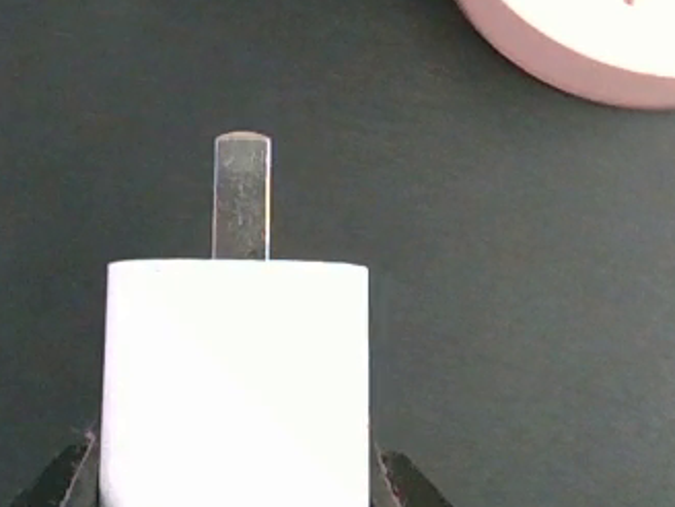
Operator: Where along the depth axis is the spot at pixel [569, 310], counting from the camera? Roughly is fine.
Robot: Somewhere near 198 mm.
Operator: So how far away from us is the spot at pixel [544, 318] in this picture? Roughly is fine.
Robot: Estimated at 198 mm.
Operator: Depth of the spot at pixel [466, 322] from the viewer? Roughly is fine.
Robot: I'd say 200 mm.
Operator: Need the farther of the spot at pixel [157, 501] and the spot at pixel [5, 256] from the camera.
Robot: The spot at pixel [5, 256], by depth.
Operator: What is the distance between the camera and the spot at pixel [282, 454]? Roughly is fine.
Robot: Approximately 78 mm.
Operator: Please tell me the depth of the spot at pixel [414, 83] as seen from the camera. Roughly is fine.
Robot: Maybe 203 mm.
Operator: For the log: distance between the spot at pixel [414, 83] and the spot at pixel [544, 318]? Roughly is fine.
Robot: The distance is about 64 mm.
